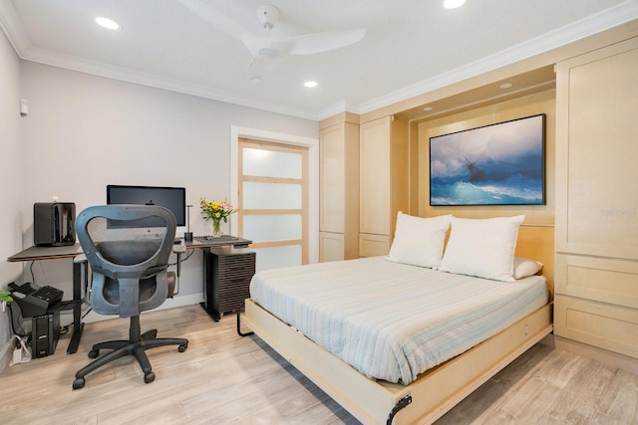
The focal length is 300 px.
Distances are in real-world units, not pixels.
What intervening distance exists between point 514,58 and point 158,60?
10.6 ft

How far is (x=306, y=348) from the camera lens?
1.80 meters

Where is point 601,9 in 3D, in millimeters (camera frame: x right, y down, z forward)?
(1979, -1424, 2094)

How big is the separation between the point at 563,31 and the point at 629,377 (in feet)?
8.38

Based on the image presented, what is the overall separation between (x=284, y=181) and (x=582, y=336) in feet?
11.6

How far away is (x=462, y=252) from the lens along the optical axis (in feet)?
8.70

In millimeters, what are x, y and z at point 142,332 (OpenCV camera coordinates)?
(-1606, 1095, 2715)

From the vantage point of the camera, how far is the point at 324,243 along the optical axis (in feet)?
14.5

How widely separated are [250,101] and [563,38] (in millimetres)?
3178

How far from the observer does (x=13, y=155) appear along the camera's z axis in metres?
2.37

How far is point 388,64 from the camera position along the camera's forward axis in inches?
114

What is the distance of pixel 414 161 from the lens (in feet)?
13.0

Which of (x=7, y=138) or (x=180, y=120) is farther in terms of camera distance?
(x=180, y=120)

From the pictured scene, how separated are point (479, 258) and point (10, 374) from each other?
3558mm

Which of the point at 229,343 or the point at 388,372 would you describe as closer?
the point at 388,372

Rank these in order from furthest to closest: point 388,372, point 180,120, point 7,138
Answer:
1. point 180,120
2. point 7,138
3. point 388,372

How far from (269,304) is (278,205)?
7.14 feet

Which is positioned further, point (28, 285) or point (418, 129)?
point (418, 129)

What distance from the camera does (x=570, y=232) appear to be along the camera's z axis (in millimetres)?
2350

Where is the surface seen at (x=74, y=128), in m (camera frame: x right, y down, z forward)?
(-2.33, -0.80, 2.84)

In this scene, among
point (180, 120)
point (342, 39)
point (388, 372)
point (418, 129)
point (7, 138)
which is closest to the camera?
point (388, 372)

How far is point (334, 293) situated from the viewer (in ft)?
6.61

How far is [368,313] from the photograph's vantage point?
1.64m
